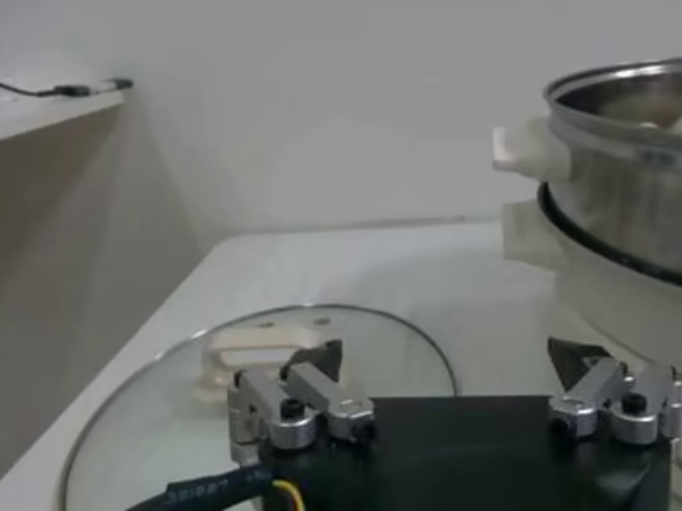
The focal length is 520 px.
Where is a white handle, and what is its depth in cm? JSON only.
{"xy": [532, 152], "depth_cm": 30.3}
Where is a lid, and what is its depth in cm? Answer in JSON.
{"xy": [152, 441], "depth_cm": 37.9}
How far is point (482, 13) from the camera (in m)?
0.606
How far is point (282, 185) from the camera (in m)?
0.702
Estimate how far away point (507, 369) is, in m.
0.425
